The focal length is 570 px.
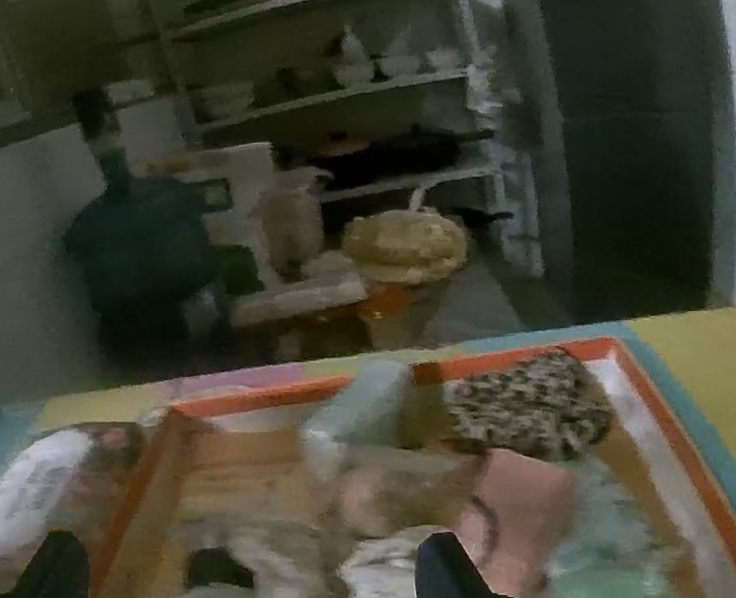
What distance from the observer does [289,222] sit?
1.447 metres

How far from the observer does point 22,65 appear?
1.078 m

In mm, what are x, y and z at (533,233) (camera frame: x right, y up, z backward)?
(683, 279, -2276)

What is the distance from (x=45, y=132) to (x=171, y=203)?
0.329m

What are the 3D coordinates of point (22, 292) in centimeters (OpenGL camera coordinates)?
(-56.2, 2.6, -82.1)

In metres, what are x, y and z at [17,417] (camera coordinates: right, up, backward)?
(-0.330, -0.105, -0.459)

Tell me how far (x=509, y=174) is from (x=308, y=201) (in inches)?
40.53

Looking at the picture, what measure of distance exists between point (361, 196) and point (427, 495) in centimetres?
184.3

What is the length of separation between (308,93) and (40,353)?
1407 millimetres

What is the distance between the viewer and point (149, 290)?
1.008m

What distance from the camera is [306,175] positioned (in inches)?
59.10

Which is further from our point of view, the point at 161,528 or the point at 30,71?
the point at 30,71

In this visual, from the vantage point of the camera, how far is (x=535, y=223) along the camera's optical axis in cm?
225.5

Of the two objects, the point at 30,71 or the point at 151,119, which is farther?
the point at 151,119

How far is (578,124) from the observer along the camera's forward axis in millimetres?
1700

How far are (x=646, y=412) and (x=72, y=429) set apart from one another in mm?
340

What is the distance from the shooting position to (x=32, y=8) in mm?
1157

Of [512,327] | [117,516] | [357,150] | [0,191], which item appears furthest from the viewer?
[357,150]

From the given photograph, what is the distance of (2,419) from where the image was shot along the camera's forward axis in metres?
0.461

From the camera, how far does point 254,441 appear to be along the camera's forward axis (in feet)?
1.174

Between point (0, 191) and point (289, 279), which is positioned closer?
point (0, 191)

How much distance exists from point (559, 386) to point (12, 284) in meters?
0.838

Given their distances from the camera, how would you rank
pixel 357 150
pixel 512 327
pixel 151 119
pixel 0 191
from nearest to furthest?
pixel 0 191
pixel 512 327
pixel 151 119
pixel 357 150
